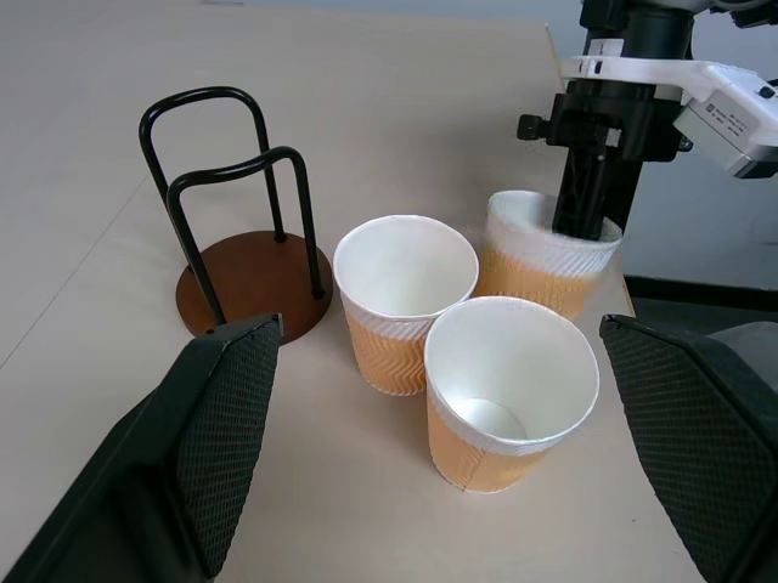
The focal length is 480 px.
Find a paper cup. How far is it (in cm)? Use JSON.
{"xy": [512, 369], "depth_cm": 23.9}
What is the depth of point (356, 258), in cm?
25.2
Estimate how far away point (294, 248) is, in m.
0.340
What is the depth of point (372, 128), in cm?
45.7
